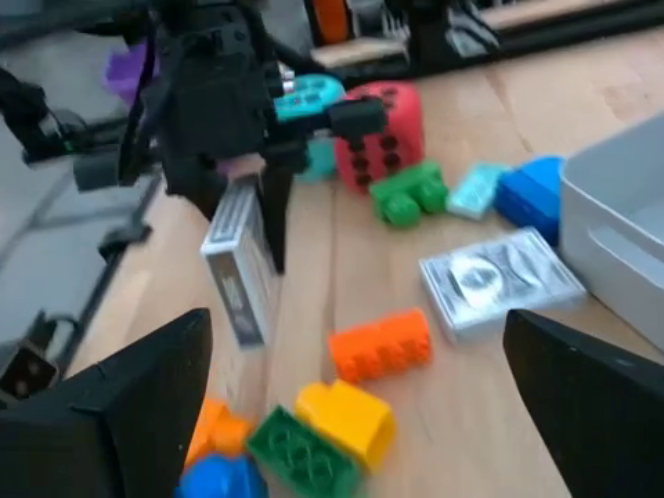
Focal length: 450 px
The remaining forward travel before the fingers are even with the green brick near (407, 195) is 29 cm.
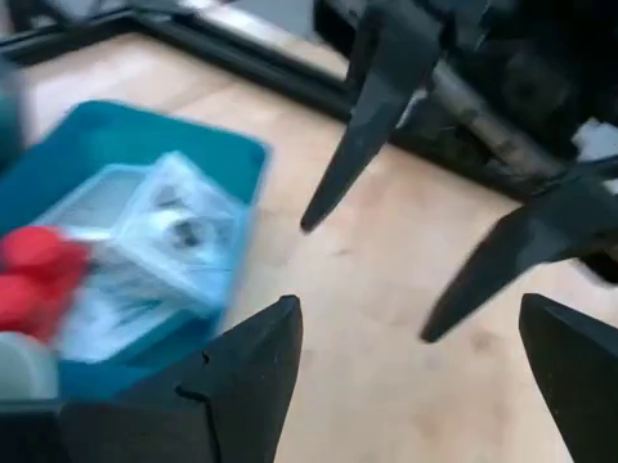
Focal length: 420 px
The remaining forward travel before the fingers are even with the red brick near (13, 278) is 7 cm.
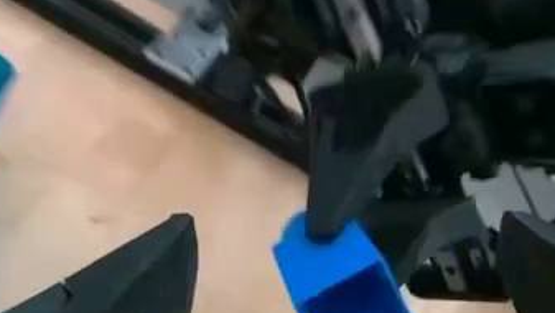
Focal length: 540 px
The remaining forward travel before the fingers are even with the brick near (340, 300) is 5 cm.
